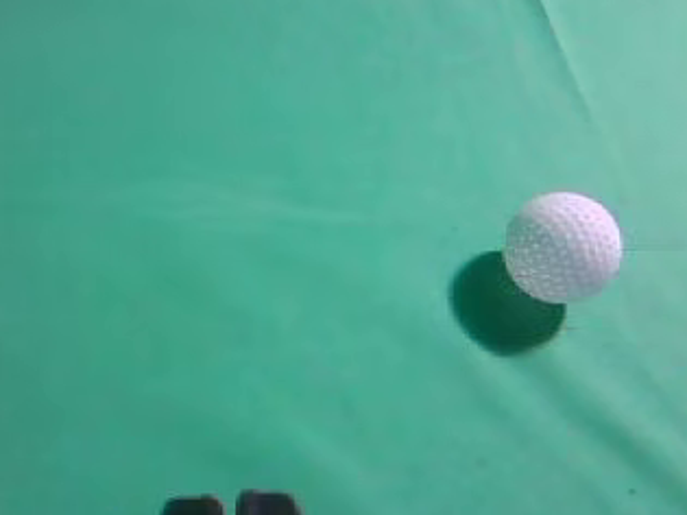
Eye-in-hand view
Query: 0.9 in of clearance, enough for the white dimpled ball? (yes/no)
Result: No.
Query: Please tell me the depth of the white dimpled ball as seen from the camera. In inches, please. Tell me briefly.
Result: 14.4 in or so.
